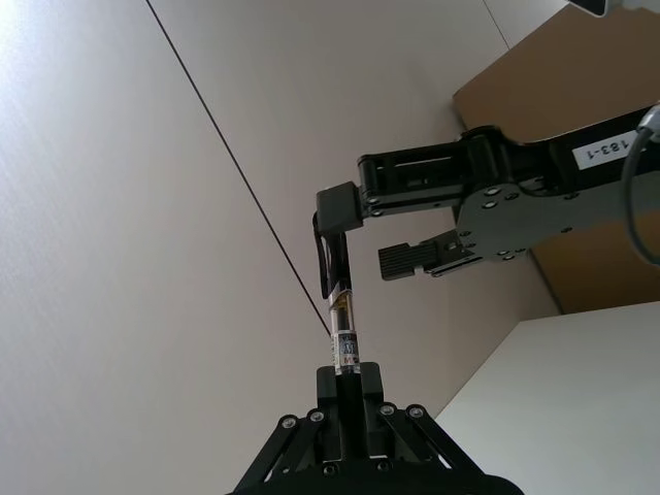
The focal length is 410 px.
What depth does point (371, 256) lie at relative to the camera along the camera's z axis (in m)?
0.712

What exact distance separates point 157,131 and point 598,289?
2.932 ft

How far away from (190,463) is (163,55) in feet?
1.868

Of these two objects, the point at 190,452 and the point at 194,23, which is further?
the point at 194,23

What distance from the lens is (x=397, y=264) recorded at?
236mm

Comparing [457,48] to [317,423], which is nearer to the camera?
[317,423]

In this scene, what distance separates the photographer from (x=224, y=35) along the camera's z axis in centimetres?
67.7

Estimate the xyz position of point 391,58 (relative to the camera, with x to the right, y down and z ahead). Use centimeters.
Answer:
(13.0, -40.0, 88.3)

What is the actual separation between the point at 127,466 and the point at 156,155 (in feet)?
1.275

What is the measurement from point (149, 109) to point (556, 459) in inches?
27.34

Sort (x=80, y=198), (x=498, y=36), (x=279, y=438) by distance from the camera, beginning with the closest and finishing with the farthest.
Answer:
(x=279, y=438) < (x=80, y=198) < (x=498, y=36)

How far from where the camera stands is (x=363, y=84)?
81.7cm

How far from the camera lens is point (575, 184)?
153mm

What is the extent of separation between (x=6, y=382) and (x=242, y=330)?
0.256 m

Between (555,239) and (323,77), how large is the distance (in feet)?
1.968

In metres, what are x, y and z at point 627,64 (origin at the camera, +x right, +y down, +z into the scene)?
(0.499, -0.299, 0.678)

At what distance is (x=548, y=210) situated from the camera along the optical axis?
17.1 centimetres

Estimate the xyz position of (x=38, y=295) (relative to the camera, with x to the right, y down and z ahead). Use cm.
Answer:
(-32.5, 6.0, 44.7)

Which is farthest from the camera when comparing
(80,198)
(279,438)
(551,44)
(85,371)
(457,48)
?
(457,48)

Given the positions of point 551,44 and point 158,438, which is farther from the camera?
point 551,44

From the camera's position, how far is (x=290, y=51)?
742mm

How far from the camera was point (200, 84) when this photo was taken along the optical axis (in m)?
0.630

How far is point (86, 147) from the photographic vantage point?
0.518 meters
